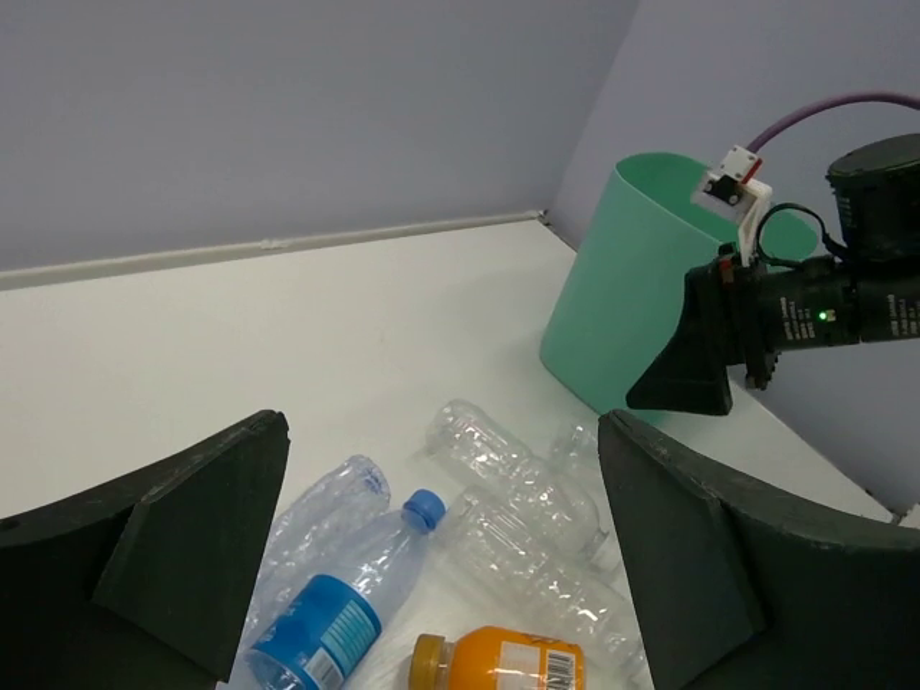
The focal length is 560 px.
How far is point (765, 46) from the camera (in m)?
0.744
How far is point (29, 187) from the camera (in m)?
0.555
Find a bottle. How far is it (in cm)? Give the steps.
Position in the image: (493, 657)
Edges: (411, 658), (582, 658)
Apparent size = 582 - 411 = 171 px
Real size ≈ 11.7 cm
Distance from the camera = focal length · real size / apparent size = 560 · 11.7 / 171 = 38.3 cm
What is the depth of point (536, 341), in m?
0.754
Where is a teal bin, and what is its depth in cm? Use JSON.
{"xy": [614, 316], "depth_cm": 59.1}
